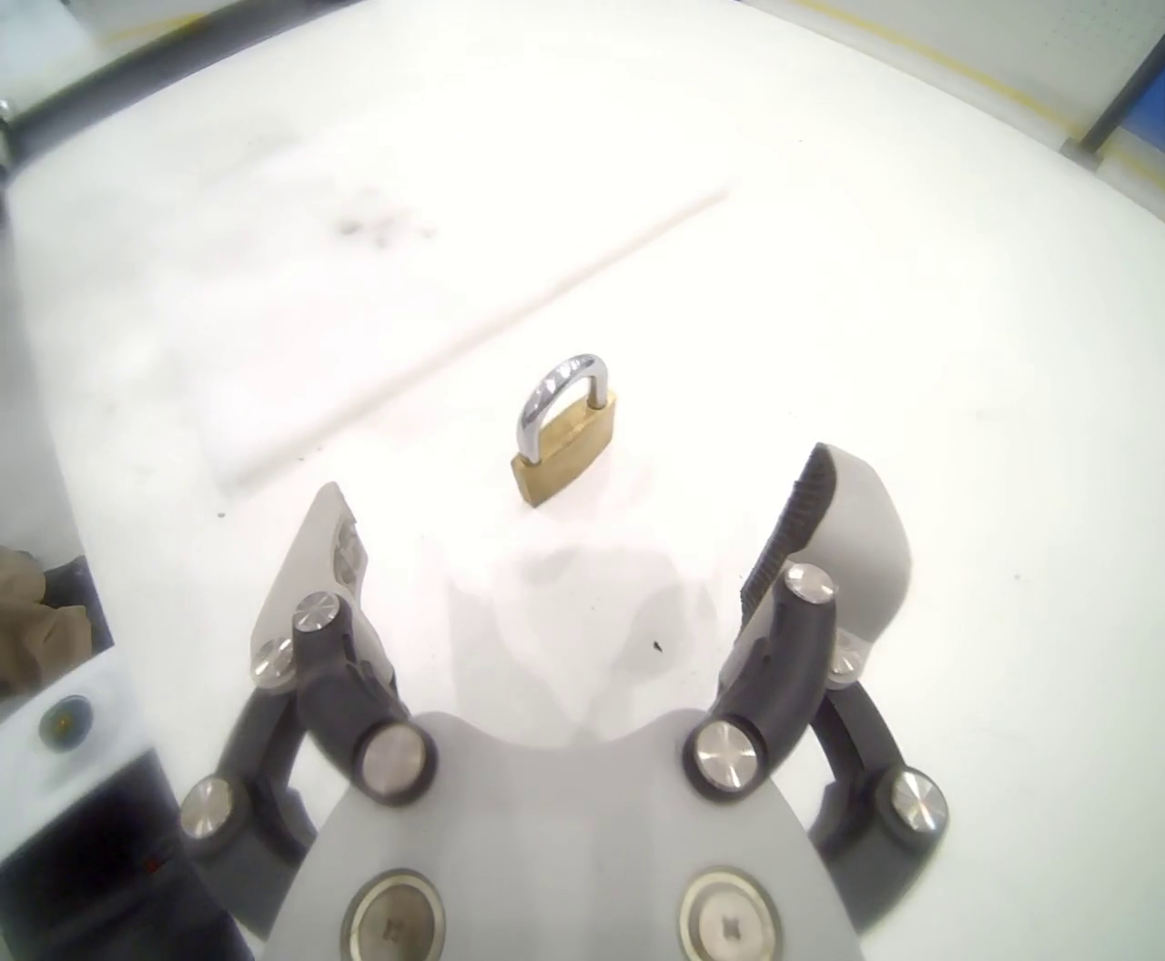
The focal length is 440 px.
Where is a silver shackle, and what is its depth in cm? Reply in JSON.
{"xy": [584, 365], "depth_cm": 14.2}
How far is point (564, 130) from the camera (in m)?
0.273
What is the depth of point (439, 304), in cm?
21.6
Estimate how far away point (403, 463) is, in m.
0.184
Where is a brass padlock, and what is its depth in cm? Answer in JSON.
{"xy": [556, 451], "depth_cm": 15.1}
